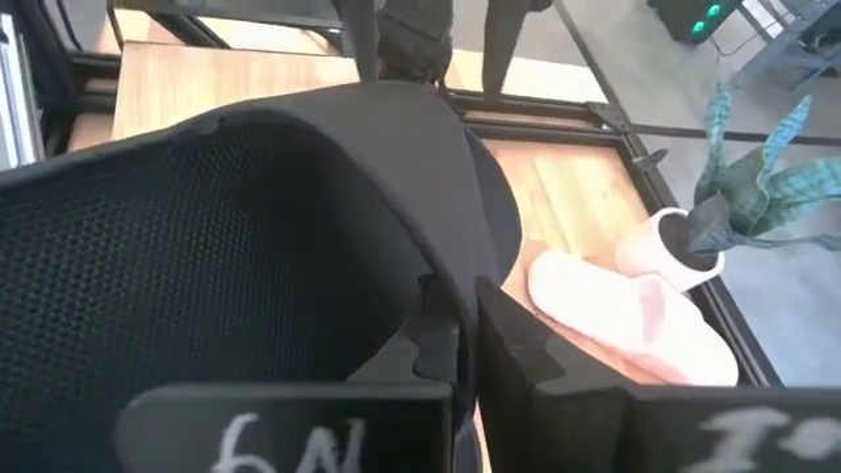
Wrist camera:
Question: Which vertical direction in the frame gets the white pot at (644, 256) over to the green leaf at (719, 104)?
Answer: Up

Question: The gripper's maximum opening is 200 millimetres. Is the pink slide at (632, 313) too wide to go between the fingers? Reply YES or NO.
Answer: NO

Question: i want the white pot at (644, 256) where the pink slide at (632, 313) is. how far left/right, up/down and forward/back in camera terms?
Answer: Left by 31 millimetres, then down by 61 millimetres, then back by 34 millimetres

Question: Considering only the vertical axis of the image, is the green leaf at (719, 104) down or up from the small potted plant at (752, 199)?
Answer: Up

